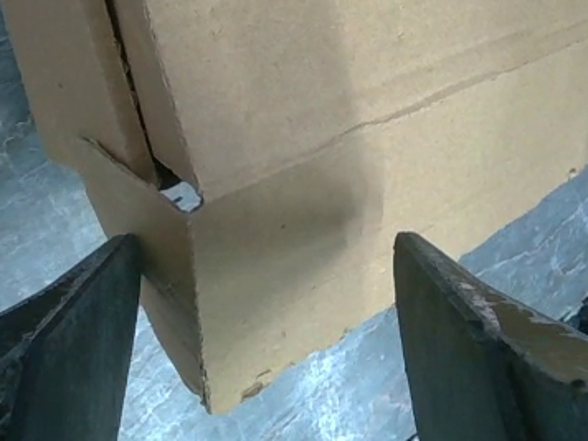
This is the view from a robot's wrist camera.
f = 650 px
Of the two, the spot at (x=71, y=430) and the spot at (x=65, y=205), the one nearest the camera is the spot at (x=71, y=430).
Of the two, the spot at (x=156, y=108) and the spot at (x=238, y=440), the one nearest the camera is the spot at (x=156, y=108).
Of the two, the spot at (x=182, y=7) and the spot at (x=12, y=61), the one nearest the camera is the spot at (x=182, y=7).
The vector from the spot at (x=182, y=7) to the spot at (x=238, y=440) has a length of 21.6 centimeters.
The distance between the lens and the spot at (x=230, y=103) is 11.2 centimeters.
